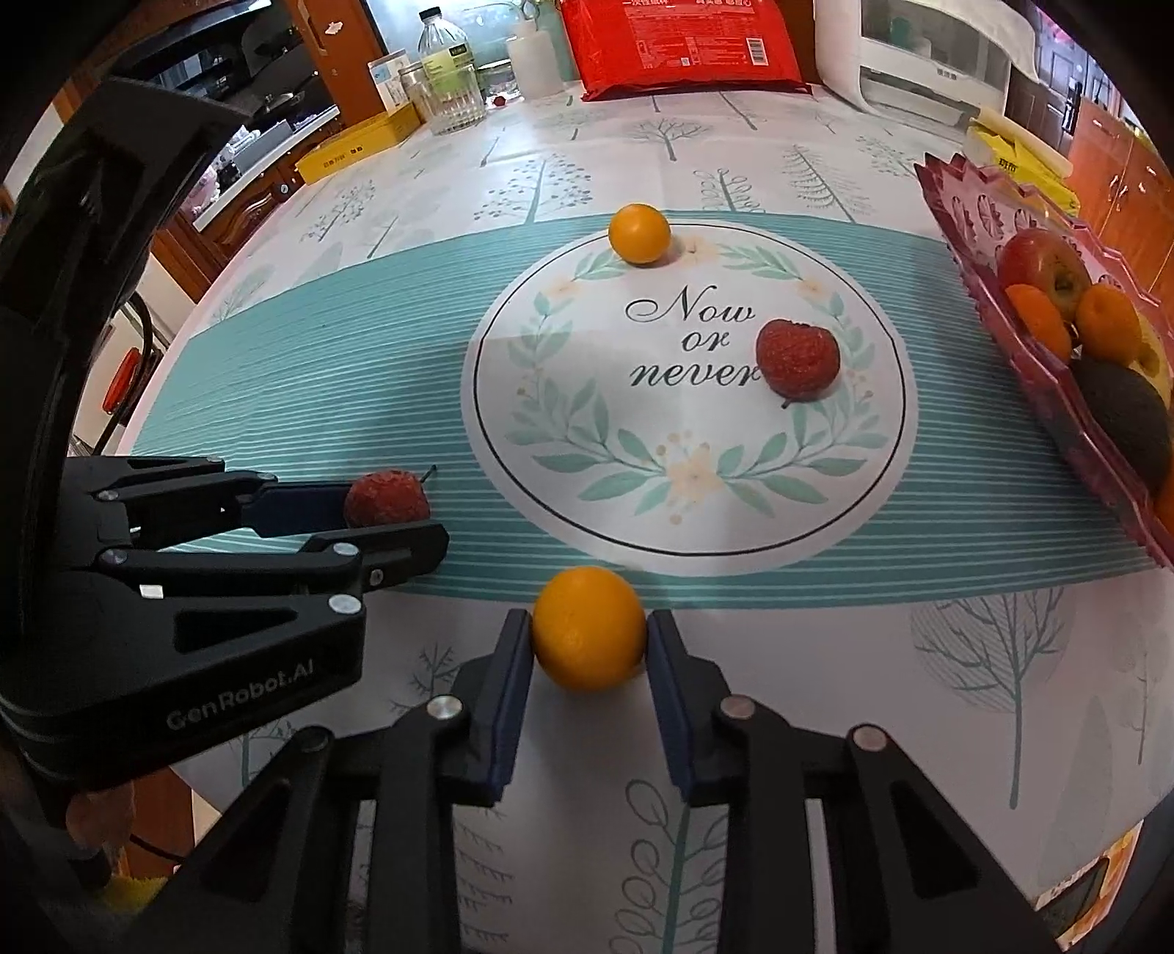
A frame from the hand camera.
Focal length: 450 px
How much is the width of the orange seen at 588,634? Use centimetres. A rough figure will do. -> 3 centimetres
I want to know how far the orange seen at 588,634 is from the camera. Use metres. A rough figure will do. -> 0.11 metres
